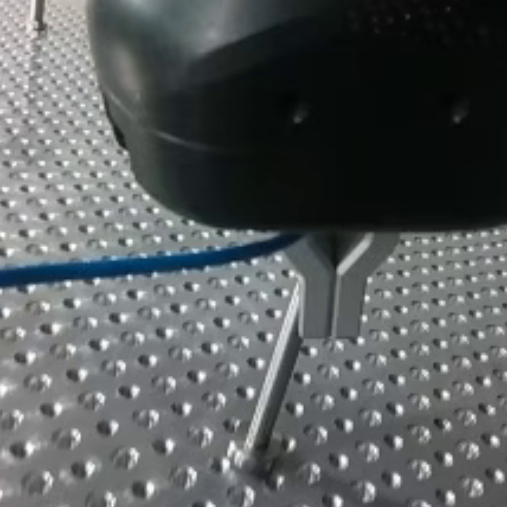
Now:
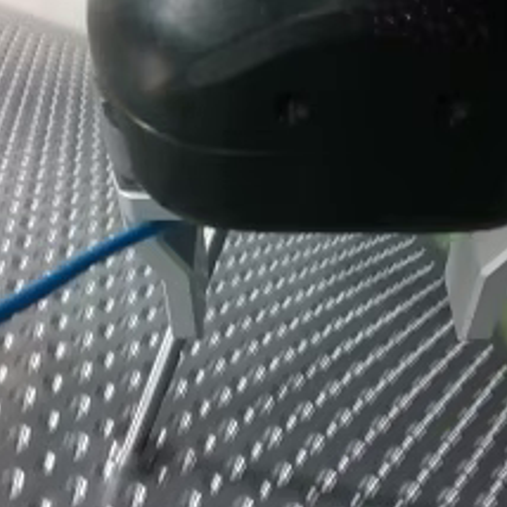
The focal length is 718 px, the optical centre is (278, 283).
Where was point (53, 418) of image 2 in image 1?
[186, 407]
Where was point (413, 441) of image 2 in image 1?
out of view
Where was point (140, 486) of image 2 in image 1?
[249, 491]
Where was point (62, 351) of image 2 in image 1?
[217, 348]
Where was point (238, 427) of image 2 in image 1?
[379, 450]
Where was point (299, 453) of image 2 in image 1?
[446, 492]
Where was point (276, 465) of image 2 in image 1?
[413, 498]
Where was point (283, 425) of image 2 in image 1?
[435, 458]
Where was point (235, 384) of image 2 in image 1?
[392, 407]
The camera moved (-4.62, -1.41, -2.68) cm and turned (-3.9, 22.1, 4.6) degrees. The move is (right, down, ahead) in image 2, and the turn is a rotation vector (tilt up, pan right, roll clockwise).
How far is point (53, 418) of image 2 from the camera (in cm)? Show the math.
In image 1: (186, 407)
Lens distortion: small
With the camera's turn undone = (186, 407) rotated by (3.9, -22.1, -4.6) degrees = (-113, 390)
Parallax in x = -113 - 53 = -166 px
Pixels from centre = -113 - 278 = -391 px
Depth = (focal length · move right - pixels from centre · move ahead) / parallax = (718 · (-4.62) - (-391) · (-2.68)) / (-166) = (-3317.16 - 1047.88) / (-166) = -4365.04 / (-166) = 26.3 cm
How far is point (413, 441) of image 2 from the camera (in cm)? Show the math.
In image 1: out of view, so can't triangulate
Depth by eye ≈ 33.6 cm
